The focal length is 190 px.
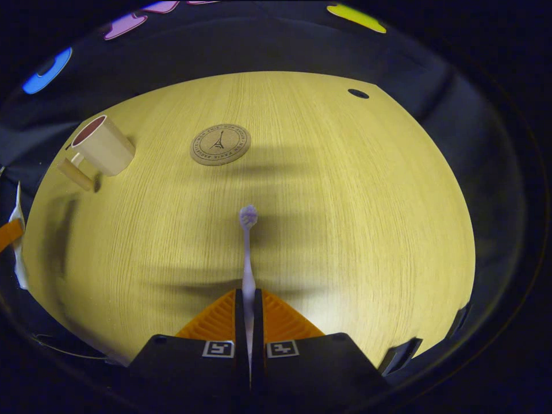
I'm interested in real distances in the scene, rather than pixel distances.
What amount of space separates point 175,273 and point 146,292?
0.164 ft

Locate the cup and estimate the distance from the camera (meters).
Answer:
(102, 146), 0.161 meters

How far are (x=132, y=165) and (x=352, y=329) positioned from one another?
1.337ft

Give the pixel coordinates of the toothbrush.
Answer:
(248, 253)

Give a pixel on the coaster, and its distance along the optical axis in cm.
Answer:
(221,144), 24.7 cm

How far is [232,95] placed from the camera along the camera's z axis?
1.050 ft

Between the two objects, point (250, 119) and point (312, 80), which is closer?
point (250, 119)

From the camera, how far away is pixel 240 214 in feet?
0.584

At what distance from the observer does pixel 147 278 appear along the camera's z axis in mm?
159

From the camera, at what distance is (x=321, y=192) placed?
21.5cm

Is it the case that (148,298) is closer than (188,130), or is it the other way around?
(148,298)

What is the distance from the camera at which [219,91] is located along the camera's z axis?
1.087ft

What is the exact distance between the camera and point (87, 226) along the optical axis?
177 millimetres

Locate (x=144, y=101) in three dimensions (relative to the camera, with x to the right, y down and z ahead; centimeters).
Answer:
(-35.3, -35.5, 34.0)

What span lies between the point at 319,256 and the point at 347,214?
64 millimetres

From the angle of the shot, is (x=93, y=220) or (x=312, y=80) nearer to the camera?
(x=93, y=220)

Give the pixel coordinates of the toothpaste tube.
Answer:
(19,241)

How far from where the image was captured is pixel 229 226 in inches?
7.60

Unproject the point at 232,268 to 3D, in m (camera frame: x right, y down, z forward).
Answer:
(-0.042, 0.070, 0.173)

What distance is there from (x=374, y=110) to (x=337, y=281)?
15.67 inches

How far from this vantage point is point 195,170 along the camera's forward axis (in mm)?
226
